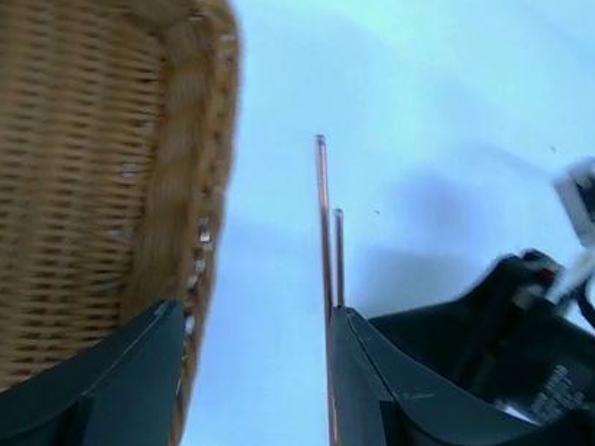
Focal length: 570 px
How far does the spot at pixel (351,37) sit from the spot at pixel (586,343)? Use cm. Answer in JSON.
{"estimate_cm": 23.9}
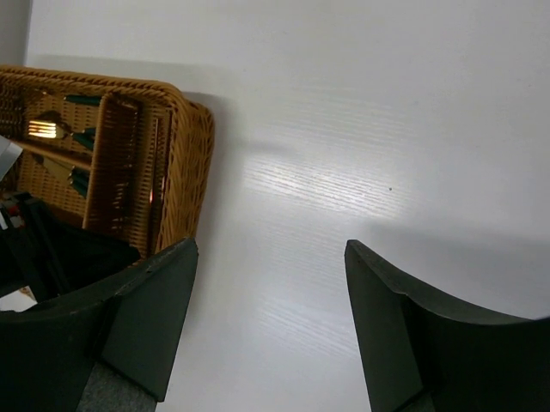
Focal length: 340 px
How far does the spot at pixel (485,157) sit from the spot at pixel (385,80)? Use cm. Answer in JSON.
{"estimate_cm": 10.7}
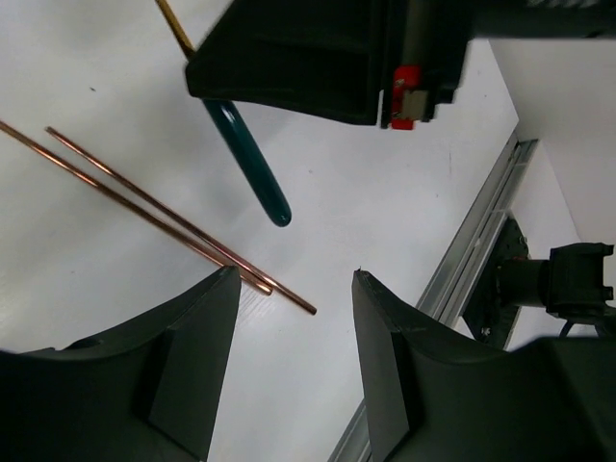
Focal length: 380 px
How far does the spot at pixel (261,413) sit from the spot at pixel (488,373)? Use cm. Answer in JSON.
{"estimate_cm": 28.0}
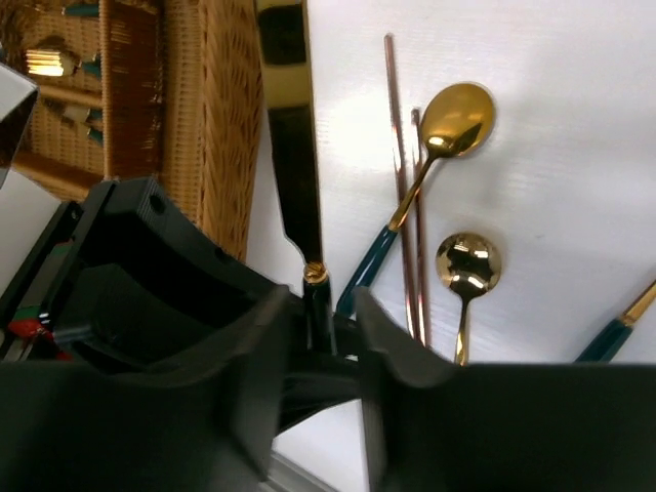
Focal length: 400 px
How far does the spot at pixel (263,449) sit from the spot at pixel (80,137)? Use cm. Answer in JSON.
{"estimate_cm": 49.0}
